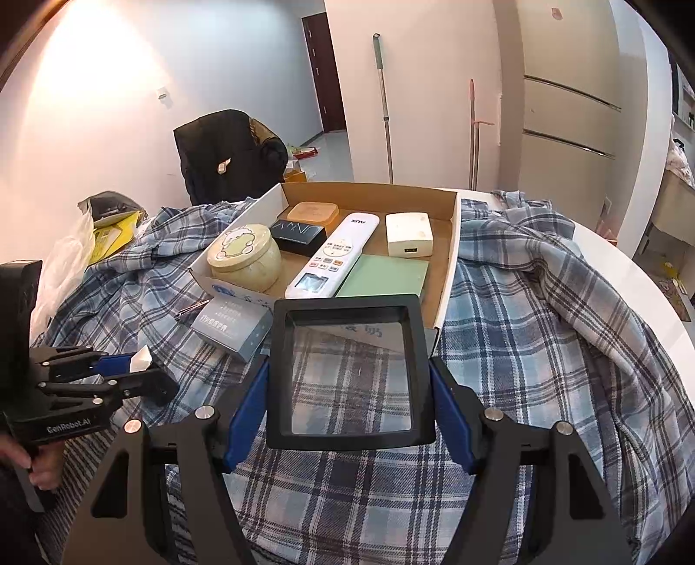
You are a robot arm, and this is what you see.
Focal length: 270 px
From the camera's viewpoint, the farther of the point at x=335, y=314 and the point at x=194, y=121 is the point at x=194, y=121.
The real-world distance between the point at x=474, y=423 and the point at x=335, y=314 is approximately 8.1 cm.
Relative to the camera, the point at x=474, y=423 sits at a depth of 6.6 cm.
